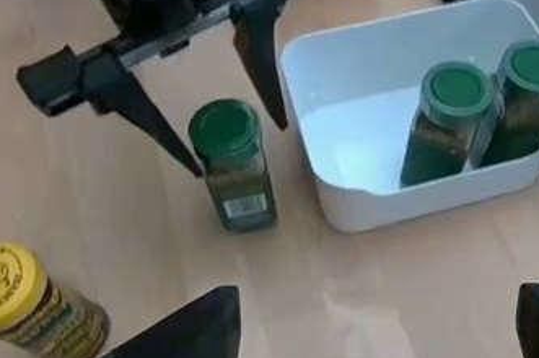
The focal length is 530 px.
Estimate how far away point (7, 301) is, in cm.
27.4
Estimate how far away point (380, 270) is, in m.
0.39
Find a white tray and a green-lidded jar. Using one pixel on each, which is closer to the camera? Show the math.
White tray: pixel (354, 67), depth ≈ 43.1 cm
Green-lidded jar: pixel (223, 124), depth ≈ 32.5 cm
Depths: 32.5 < 43.1
Closer: green-lidded jar
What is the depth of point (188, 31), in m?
0.32
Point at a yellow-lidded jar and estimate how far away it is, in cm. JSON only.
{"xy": [7, 300], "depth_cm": 27.5}
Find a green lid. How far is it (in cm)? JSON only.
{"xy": [531, 62], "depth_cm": 33.9}
